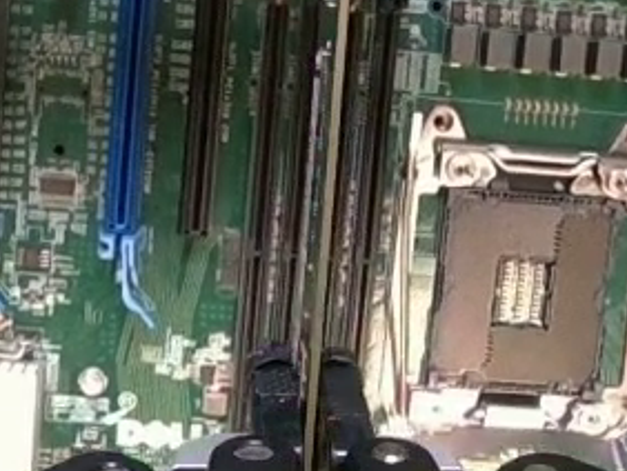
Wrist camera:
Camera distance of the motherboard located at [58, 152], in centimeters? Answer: It's about 25 cm away.
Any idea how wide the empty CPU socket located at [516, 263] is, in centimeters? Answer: Something like 5 cm.
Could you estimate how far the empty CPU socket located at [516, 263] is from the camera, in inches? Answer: The depth is 10 in.
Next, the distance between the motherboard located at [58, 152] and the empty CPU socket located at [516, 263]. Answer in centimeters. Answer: My estimate is 13 cm.
